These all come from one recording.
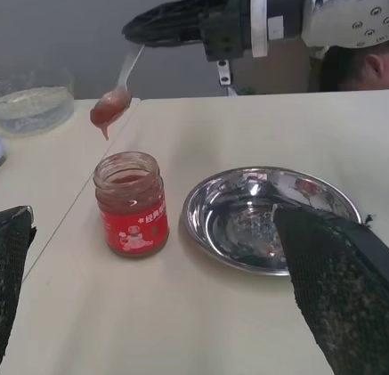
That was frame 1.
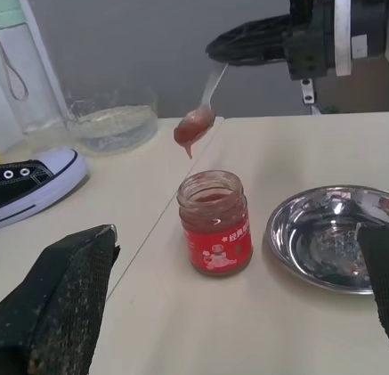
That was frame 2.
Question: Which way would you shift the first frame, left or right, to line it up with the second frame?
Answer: right

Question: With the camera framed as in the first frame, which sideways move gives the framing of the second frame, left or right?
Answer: left

